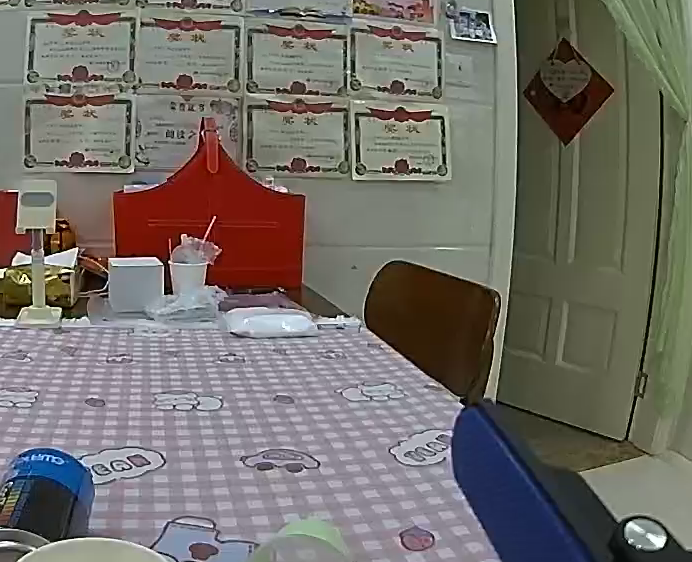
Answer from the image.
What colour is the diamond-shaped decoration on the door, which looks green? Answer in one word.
Red

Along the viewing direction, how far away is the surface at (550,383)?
2.49 m or so.

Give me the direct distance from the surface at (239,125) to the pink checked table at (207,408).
Around 0.96 m, point to point.

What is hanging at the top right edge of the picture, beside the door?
It is a light green curtain.

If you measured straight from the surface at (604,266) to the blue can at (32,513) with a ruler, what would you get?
Roughly 2.32 m in a straight line.

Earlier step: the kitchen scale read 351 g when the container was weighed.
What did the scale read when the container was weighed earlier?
The scale read 351 g.

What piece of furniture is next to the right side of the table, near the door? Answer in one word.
Chair

